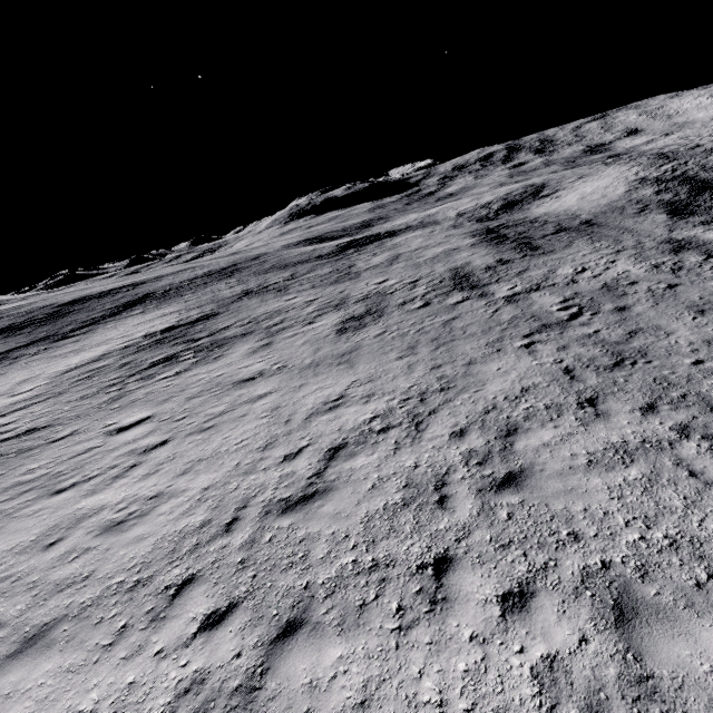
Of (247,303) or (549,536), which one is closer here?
(549,536)

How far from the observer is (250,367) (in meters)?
17.1

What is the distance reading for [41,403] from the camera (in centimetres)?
1916

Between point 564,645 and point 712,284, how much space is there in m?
16.6

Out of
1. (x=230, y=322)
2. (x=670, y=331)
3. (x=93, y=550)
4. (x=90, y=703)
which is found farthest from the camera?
(x=230, y=322)

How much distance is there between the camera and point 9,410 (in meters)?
19.4

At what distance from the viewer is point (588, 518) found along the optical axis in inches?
216

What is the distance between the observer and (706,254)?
17406 mm

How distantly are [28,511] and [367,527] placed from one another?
915cm

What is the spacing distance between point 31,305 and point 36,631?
72444mm

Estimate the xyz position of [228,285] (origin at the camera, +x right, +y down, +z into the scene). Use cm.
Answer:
(-1529, -848, 4272)

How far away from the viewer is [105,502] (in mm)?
8773

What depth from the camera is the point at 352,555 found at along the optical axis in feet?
18.6

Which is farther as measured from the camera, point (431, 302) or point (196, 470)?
point (431, 302)

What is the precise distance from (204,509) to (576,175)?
2622 inches

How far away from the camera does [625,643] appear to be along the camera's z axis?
386 centimetres

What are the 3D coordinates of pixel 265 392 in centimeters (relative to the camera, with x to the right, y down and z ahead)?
(-348, 139, 1367)

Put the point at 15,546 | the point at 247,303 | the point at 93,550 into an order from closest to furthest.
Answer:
the point at 93,550 → the point at 15,546 → the point at 247,303

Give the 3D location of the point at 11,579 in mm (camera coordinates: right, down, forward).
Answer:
(-6578, 4261, 6801)

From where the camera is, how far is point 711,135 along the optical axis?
178 feet

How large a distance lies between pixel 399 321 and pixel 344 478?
1190 cm

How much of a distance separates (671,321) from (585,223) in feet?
76.5

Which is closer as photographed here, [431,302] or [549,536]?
[549,536]
